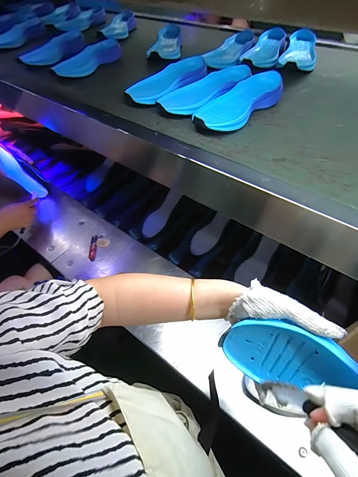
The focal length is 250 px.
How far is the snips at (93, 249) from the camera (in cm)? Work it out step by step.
Endpoints: (95, 235), (91, 261)
Physical span ≈ 9.4 cm
Apparent span = √((95 - 91)² + (261 - 235)²) = 26 px
Depth = focal length · physical span / apparent span = 250 · 9.4 / 26 = 90.4 cm
